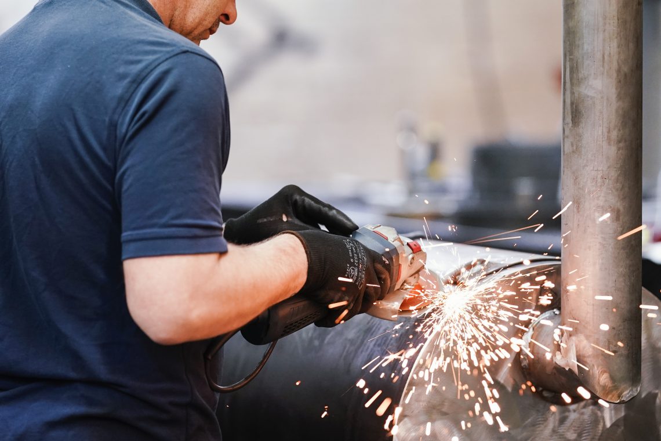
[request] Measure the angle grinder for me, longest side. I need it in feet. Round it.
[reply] 1 foot
